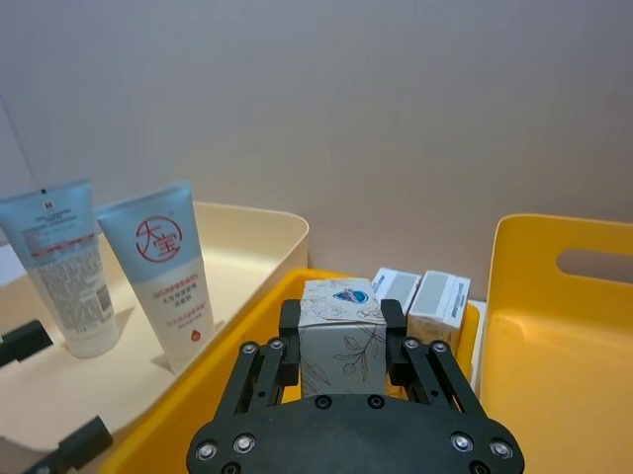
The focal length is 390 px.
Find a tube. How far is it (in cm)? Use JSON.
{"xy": [46, 224], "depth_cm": 34.3}
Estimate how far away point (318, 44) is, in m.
0.397
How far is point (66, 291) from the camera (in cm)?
36.0
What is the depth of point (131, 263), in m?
0.306
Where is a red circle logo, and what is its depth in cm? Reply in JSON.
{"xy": [159, 234], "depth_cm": 31.8}
